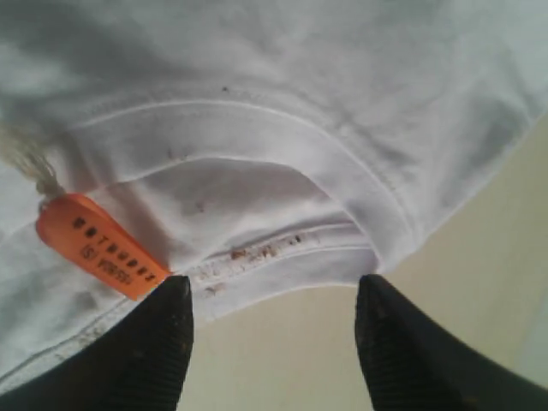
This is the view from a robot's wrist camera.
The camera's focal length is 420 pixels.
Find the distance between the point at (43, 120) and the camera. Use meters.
0.108 meters
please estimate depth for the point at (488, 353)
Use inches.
9.3 inches
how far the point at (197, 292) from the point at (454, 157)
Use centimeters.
11.2 centimeters
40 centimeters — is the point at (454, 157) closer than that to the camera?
Yes
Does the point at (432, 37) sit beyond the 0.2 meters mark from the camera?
No
